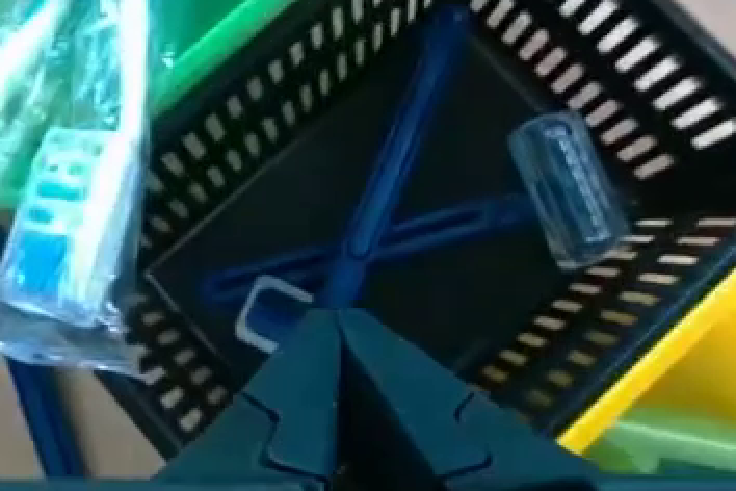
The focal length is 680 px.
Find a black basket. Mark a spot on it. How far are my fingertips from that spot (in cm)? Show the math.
Where the fingertips would meet: pixel (344, 329), depth ~ 10.9 cm
Black basket: pixel (587, 46), depth ~ 17.4 cm
Forward = object depth - fingertip depth = 17.4 - 10.9 = 6.5 cm
Right of the fingertips ~ 7.0 cm
Down from the fingertips ~ -6.2 cm
Distance = sqrt(forward**2 + right**2 + down**2) = sqrt(6.5**2 + 7.0**2 + (-6.2)**2) = 11.4 cm
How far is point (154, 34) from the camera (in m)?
0.152
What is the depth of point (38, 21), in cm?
15.1
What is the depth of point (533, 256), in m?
0.192
